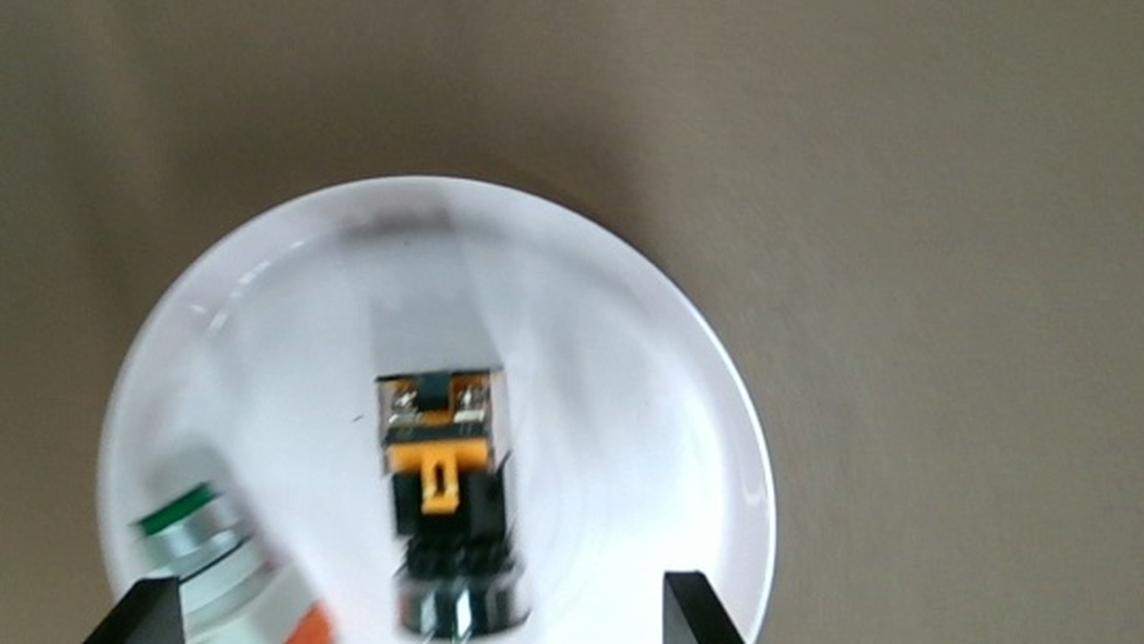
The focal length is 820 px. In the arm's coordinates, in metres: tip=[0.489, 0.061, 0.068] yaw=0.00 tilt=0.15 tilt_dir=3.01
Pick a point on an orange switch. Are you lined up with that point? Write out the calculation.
Orange switch: at (444, 487)
Spot straight below the gripper: (453, 520)
Offset right in the image ≈ -0.002 m
Offset up in the image ≈ 0.009 m
Image right, in the arm's axes = (cos(yaw), sin(yaw)) = (cos(0.00), sin(0.00)) = (1.000, 0.000)
Image up, in the arm's axes = (-sin(yaw), cos(yaw)) = (0.000, 1.000)
Move = offset right * image right + offset up * image up = -0.002 * (1.000, 0.000) + 0.009 * (0.000, 1.000) = (-0.002, 0.009) m
Target = tip + move = (0.489, 0.061) + (-0.002, 0.009) = (0.487, 0.070) m
Distance to move = sqrt((-0.002)^2 + 0.009^2) = 0.009 m
Lined up (within 0.02 m)? 0.009 < 0.02, so yes
